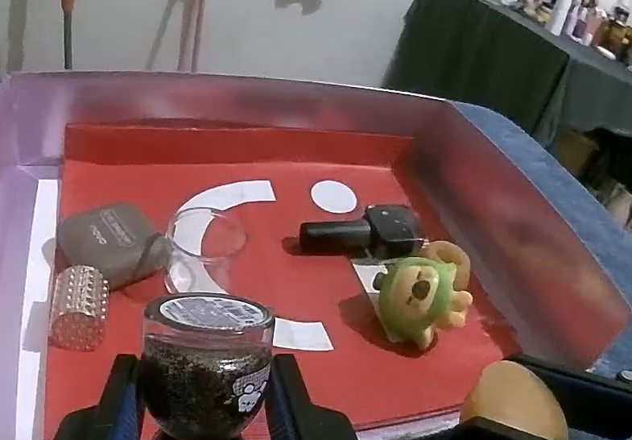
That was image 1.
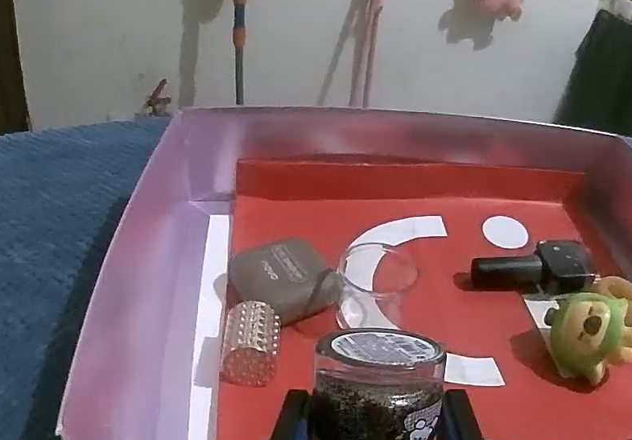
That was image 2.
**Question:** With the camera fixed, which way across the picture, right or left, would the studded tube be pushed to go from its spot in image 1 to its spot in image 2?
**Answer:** right

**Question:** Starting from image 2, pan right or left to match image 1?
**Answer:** right

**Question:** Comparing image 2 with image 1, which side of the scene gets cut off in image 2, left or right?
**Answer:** right

